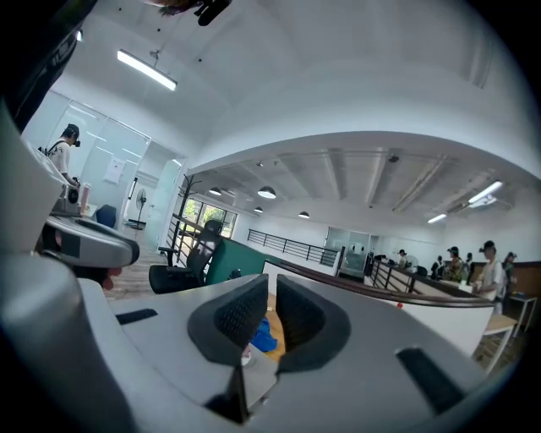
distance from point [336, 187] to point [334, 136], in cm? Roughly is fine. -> Approximately 423 cm
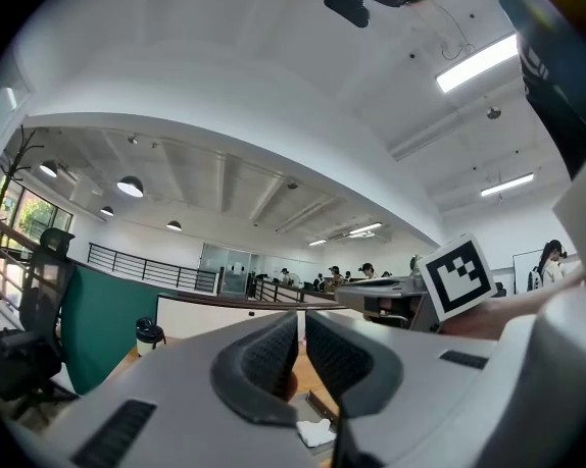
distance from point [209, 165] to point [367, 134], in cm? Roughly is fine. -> Approximately 356 cm
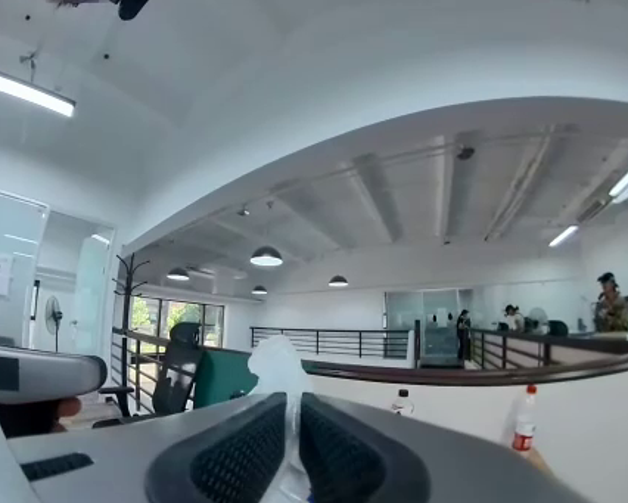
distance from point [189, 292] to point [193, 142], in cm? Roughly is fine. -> Approximately 472 cm
